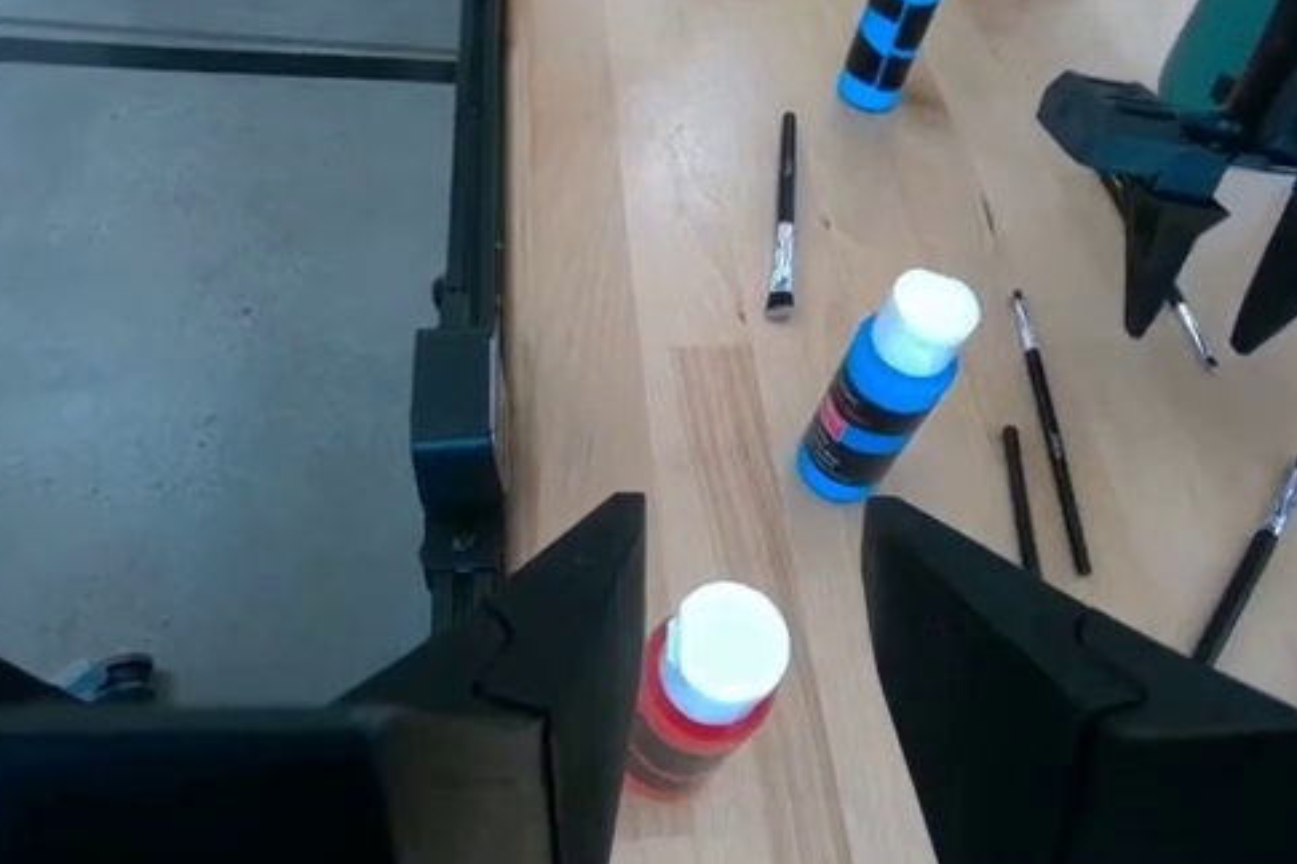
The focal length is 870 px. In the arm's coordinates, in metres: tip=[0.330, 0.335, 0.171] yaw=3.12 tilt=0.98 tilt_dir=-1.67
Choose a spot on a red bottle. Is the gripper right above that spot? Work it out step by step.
Red bottle: at (710, 686)
Going straight down, the gripper lands at: (673, 749)
Error right in the picture ≈ 0.005 m
Error up in the picture ≈ 0.006 m
Picture right, in the arm's axes = (cos(yaw), sin(yaw)) = (cos(3.12), sin(3.12)) = (-1.000, 0.022)
Picture up, in the arm's axes = (-sin(yaw), cos(yaw)) = (-0.022, -1.000)
Move = error right × picture right + error up × picture up = 0.005 × (-1.000, 0.022) + 0.006 × (-0.022, -1.000) = (-0.005, -0.006) m
New position = tip + move = (0.330, 0.335) + (-0.005, -0.006) = (0.325, 0.329) m
Length of the move = √((-0.005)² + (-0.006)²) = 0.008 m
Lined up (within 0.02 m)? 0.008 < 0.02, so yes
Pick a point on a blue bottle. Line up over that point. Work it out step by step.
Blue bottle: at (878, 391)
Going straight down, the gripper lands at: (673, 749)
Error right in the picture ≈ 0.065 m
Error up in the picture ≈ 0.109 m
Picture right, in the arm's axes = (cos(yaw), sin(yaw)) = (cos(3.12), sin(3.12)) = (-1.000, 0.022)
Picture up, in the arm's axes = (-sin(yaw), cos(yaw)) = (-0.022, -1.000)
Move = error right × picture right + error up × picture up = 0.065 × (-1.000, 0.022) + 0.109 × (-0.022, -1.000) = (-0.067, -0.108) m
New position = tip + move = (0.330, 0.335) + (-0.067, -0.108) = (0.263, 0.227) m
Length of the move = √((-0.067)² + (-0.108)²) = 0.127 m
Lined up before the move (within 0.02 m)? 0.127 ≥ 0.02, so no
